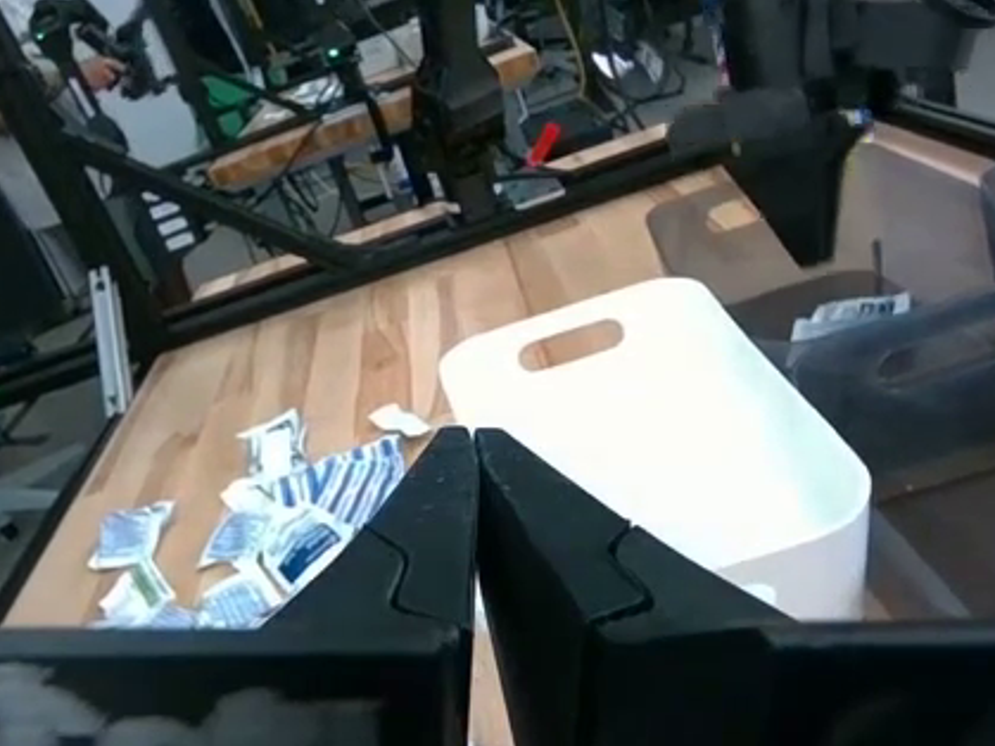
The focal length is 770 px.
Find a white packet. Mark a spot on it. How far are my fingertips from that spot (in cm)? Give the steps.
Where the fingertips would meet: pixel (487, 468), depth ≈ 10.9 cm
White packet: pixel (279, 438), depth ≈ 56.0 cm
Forward = object depth - fingertip depth = 56.0 - 10.9 = 45.1 cm
Right of the fingertips ≈ -10.7 cm
Down from the fingertips ≈ 5.5 cm
Total distance = √(forward² + right² + down²) = √(45.1² + (-10.7)² + 5.5²) = 46.7 cm
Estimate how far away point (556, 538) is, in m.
0.073
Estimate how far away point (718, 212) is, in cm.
49.2
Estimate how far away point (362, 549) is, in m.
0.070
